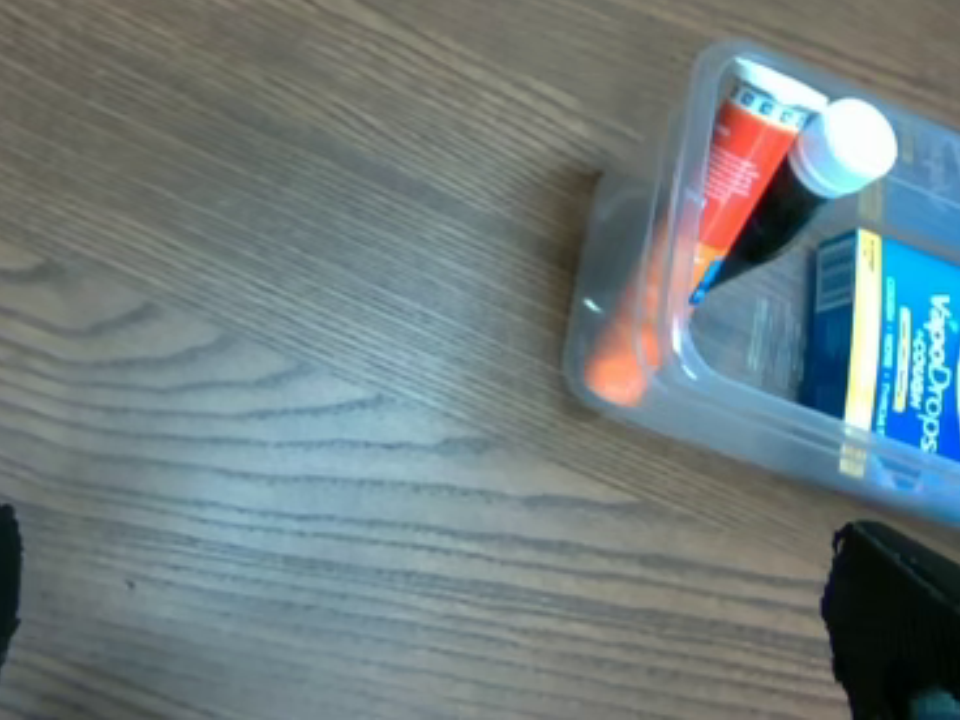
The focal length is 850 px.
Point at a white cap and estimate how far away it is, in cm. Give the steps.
Location: (843, 155)
Edge pixels: (808, 187), (880, 115)
Apparent size = √((880 − 808)² + (187 − 115)²) = 102 px
Real size ≈ 3.4 cm
Distance = focal length × real size / apparent size = 850 × 3.4 / 102 = 28.3 cm
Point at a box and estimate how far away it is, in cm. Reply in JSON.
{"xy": [901, 353], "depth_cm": 37.0}
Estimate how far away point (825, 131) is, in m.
0.290
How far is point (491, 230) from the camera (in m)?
0.366
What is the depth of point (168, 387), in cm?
30.8
